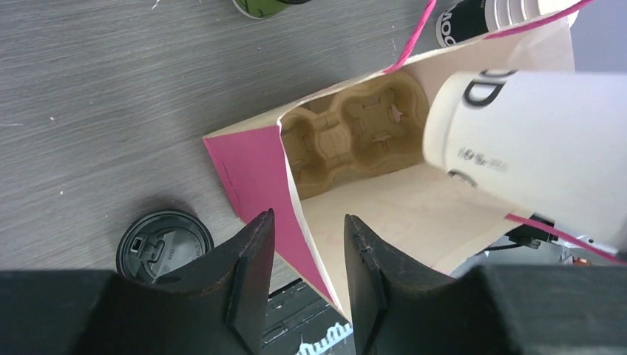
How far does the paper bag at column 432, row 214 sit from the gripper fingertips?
About 141 mm.
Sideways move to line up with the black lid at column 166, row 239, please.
Left 151 mm.
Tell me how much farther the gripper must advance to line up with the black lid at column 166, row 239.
About 83 mm.
